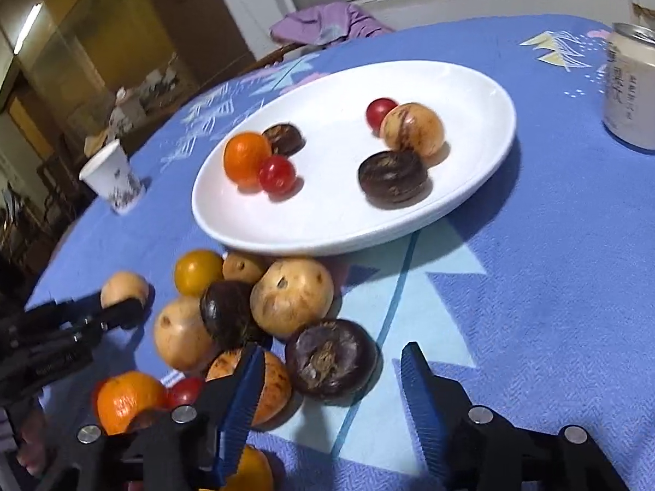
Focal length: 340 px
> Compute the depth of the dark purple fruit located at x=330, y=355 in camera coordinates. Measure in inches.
5.6
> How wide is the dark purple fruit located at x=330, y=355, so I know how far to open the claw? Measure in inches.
1.6
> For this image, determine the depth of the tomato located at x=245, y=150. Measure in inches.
9.7
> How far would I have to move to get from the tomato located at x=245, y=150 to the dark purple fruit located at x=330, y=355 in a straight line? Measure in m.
0.178
